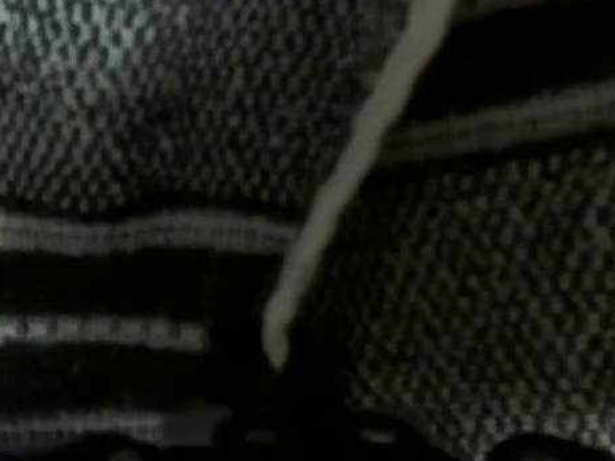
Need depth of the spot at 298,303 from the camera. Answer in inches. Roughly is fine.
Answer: 7 inches.
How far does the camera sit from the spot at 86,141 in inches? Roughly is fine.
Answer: It's about 6 inches away.
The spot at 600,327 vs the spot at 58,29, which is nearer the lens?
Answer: Going with the spot at 58,29.
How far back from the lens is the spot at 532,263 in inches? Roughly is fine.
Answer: Somewhere near 7 inches.
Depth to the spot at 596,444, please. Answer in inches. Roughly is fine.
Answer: About 7 inches from the camera.
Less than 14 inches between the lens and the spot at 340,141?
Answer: Yep
